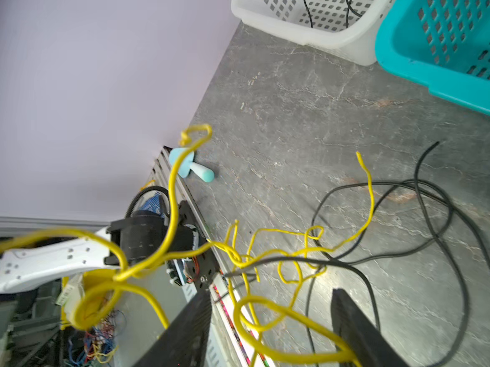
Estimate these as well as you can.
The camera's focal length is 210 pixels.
How would the gripper need to translate, in its own coordinates, for its tips to touch the teal basket at (456, 46), in centimetres? Count right and up and forward as positive. (19.0, 10.6, 18.3)
How far should you strafe to line up with the blue toy trowel at (205, 174), in centimetres? Positive means right. -12.9
What's the remaining forward stroke to the blue toy trowel at (205, 174), in centimetres? 33.2
